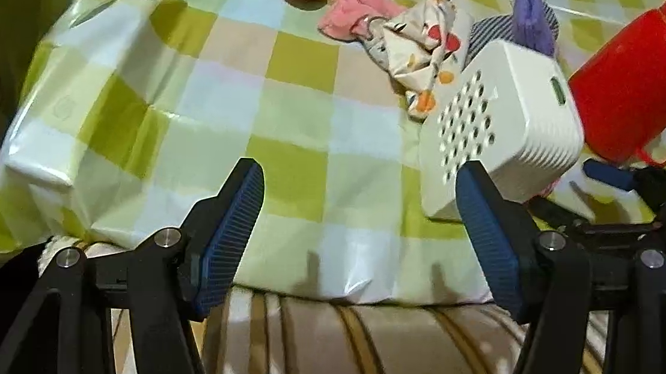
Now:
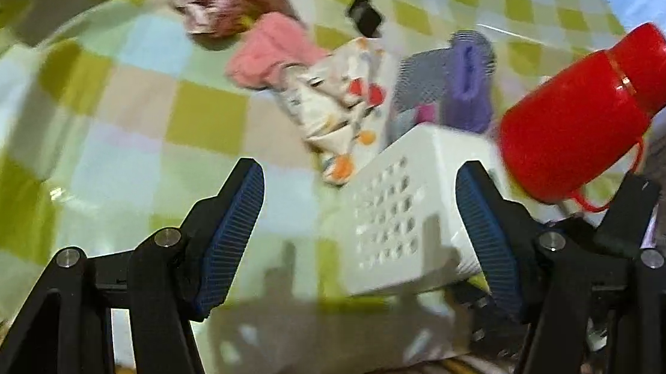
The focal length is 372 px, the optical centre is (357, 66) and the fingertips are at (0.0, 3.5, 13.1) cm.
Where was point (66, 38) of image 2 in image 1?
out of view
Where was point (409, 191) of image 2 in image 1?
[485, 96]
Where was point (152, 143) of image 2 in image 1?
[254, 78]
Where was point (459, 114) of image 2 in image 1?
[525, 38]
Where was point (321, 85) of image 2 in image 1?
[404, 30]
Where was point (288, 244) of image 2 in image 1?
[376, 167]
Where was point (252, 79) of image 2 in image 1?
[342, 31]
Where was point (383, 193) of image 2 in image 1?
[462, 107]
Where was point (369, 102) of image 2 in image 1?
[446, 47]
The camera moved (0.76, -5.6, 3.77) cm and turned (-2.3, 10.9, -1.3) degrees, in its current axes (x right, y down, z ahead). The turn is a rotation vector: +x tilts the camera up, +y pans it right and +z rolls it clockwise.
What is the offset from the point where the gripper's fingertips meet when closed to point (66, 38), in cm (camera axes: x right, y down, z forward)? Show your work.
In image 1: out of view, so can't triangulate
Depth ≈ 21.7 cm
Right of the camera ≈ -22.1 cm
Down from the camera ≈ -2.2 cm
Offset = (right, down, depth) − fingertips = (-22.1, -2.2, 21.7) − (0.0, 3.5, 13.1) = (-22.1, -5.7, 8.6) cm
Between the fingers? no
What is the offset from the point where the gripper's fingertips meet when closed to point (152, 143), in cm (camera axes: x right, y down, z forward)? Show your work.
In image 1: (254, 78)
Lens distortion: too large to triangulate
Depth ≈ 22.1 cm
Right of the camera ≈ -13.9 cm
Down from the camera ≈ 5.2 cm
Offset = (right, down, depth) − fingertips = (-13.9, 5.2, 22.1) − (0.0, 3.5, 13.1) = (-13.9, 1.7, 9.0) cm
Between the fingers? no
